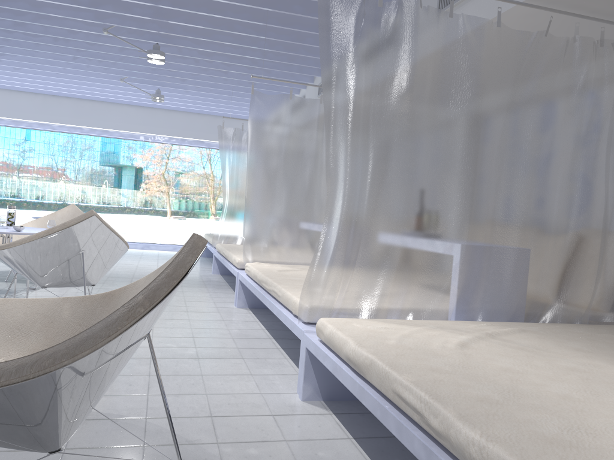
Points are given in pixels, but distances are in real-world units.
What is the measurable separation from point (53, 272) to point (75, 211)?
2.23 m

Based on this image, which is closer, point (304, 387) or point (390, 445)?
point (390, 445)

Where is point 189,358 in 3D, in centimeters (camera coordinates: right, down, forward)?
(-64, 70, 291)

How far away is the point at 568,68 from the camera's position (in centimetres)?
274

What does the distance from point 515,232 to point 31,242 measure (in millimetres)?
2872

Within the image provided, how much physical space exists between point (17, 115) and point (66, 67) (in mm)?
2413

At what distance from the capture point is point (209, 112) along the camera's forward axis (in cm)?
931

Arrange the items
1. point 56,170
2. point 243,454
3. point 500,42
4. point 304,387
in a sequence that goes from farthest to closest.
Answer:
point 56,170, point 500,42, point 304,387, point 243,454

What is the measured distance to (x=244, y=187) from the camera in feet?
22.2

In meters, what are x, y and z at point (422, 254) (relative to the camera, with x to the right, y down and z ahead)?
(0.56, 0.12, 2.59)

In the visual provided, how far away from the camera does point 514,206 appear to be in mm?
2706

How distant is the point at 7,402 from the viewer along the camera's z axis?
3.51 feet

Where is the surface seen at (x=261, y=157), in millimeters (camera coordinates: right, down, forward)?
(-392, -618, 4546)

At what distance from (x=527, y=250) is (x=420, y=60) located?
1.10 metres

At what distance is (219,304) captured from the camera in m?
4.60

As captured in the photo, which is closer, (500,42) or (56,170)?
(500,42)

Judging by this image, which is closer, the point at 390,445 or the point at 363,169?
the point at 390,445

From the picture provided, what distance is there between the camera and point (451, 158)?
8.47ft

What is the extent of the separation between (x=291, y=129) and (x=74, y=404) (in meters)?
3.67

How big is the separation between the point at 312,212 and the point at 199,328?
5.15 ft

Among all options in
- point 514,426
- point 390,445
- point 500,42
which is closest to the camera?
point 514,426

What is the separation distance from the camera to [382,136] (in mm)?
2494

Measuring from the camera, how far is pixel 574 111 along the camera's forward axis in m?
2.74
